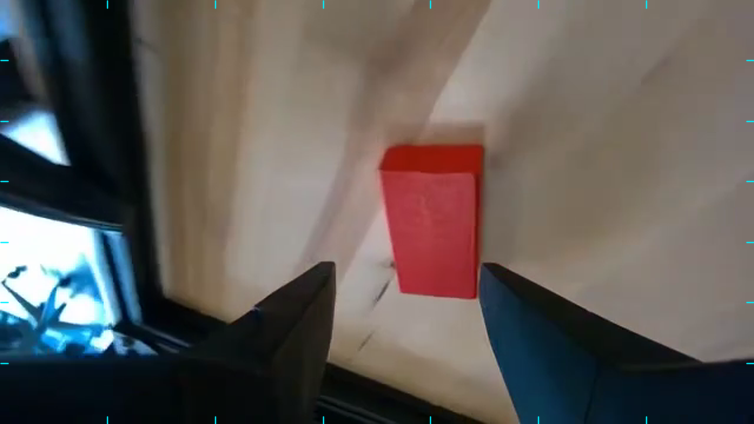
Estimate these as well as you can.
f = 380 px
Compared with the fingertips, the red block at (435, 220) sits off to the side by 0.8 centimetres right.
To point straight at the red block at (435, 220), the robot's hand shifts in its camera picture up.
